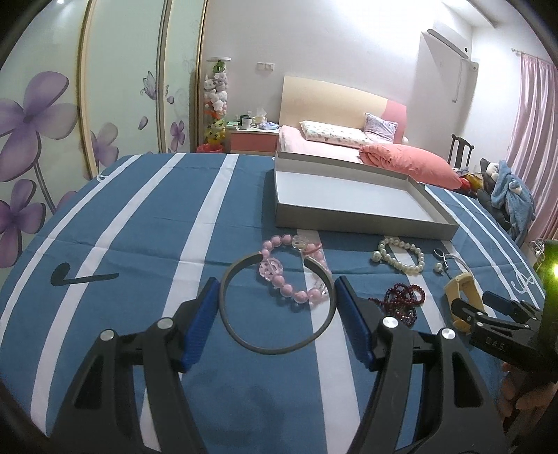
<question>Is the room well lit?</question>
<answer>Yes, the room is bright and evenly lit.</answer>
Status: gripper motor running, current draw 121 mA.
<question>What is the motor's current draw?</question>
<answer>The gripper motor is drawing 121 mA.</answer>
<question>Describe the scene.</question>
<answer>A table with a blue and white striped covering fills the foreground, holding a shallow white tray with grey sides, several beaded pieces and a black ring. Behind it is a bedroom with a bed, pink pillows and a pink curtain. Panels with purple flowers stand on the left, and black gripper parts reach in from the bottom.</answer>
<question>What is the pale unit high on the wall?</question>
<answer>An air conditioner</answer>
<question>Tell me how far it is between the spot at pixel (343, 84) and the point located at (457, 286). In metres, please. Format: JSON</question>
<answer>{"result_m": 2.32}</answer>
